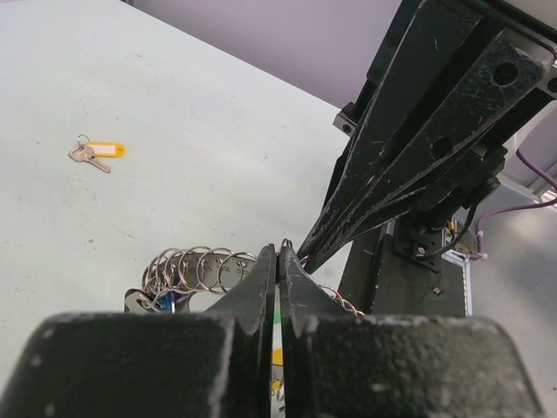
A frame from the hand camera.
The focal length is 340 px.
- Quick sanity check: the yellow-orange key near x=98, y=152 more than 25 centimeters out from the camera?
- yes
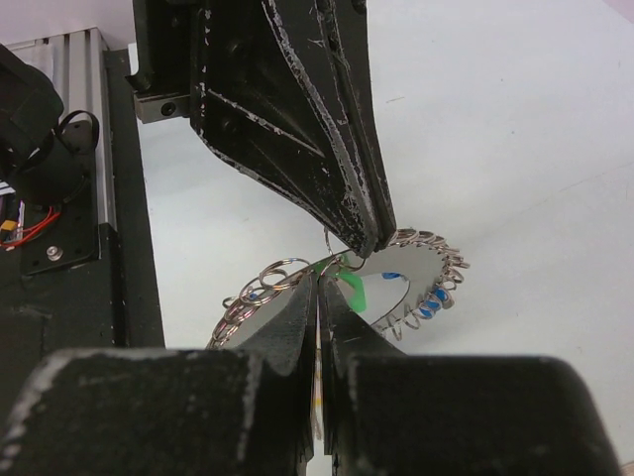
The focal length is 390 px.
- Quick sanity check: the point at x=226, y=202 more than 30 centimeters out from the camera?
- yes
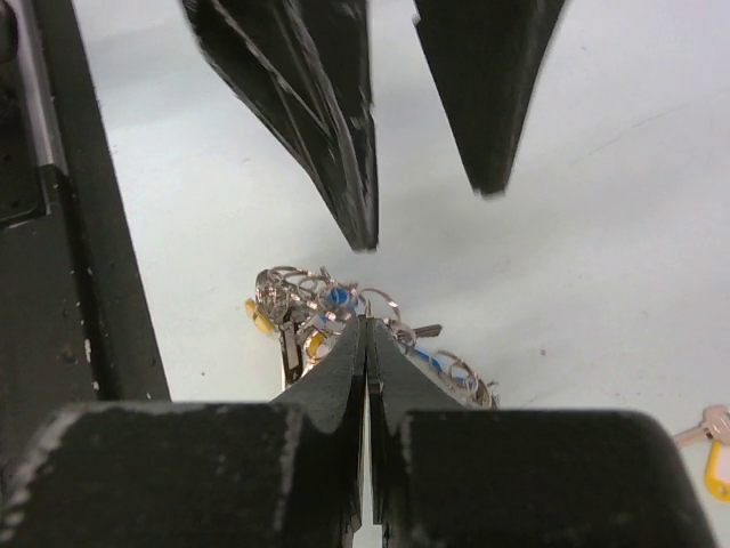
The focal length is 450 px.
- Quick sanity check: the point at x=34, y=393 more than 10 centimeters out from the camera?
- yes
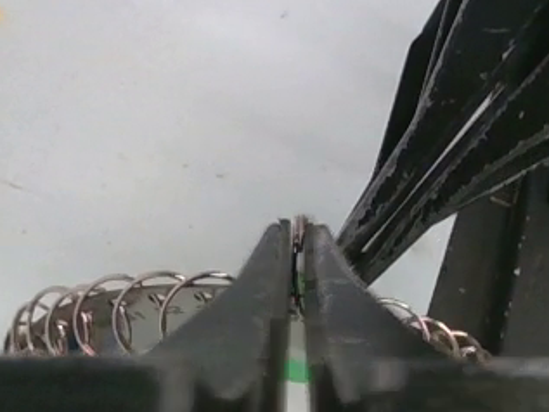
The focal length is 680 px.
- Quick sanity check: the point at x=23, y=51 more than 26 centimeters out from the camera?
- yes
